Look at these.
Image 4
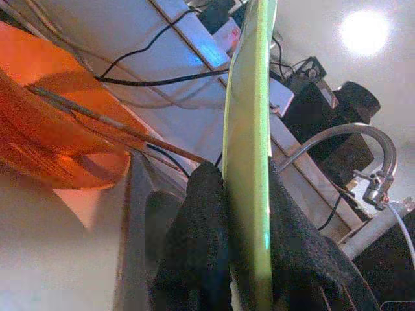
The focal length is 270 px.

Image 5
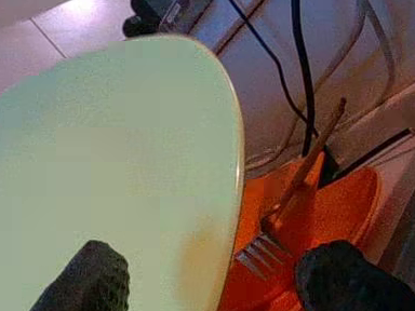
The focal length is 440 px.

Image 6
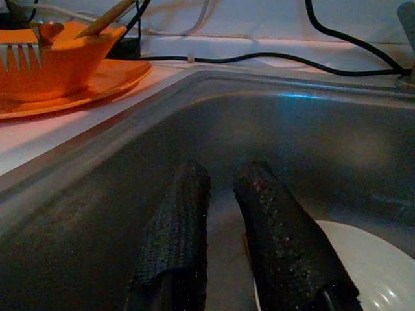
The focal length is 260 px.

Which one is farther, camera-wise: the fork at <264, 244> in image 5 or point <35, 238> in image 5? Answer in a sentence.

The fork at <264, 244> in image 5 is the more distant one.

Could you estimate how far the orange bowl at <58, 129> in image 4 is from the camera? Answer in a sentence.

The orange bowl at <58, 129> in image 4 sits about 20.7 cm away.

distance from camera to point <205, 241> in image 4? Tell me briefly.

About 6.0 cm.

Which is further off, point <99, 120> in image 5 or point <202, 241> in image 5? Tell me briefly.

point <99, 120> in image 5

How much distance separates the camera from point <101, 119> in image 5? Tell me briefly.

17.7 cm from the camera.

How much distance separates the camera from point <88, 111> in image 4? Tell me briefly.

Roughly 29.3 cm from the viewpoint.

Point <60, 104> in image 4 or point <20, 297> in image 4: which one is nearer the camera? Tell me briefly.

Point <20, 297> in image 4, I think.

